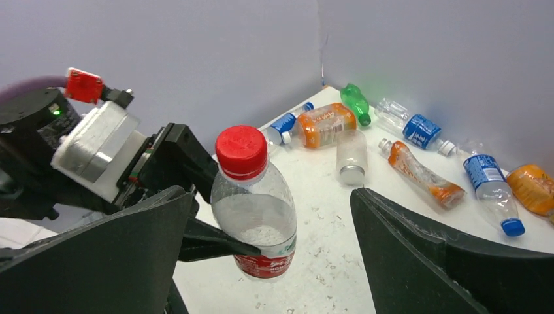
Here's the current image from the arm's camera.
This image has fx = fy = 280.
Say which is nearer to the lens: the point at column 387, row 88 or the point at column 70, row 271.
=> The point at column 70, row 271
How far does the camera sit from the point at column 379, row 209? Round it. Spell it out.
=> Eleven centimetres
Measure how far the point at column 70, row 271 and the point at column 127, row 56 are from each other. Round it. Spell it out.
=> Sixty-five centimetres
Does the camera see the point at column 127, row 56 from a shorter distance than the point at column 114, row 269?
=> No
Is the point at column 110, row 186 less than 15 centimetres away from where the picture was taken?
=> No
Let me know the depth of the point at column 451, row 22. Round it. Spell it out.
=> Fifty-five centimetres
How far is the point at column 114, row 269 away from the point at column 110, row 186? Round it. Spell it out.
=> Fifteen centimetres
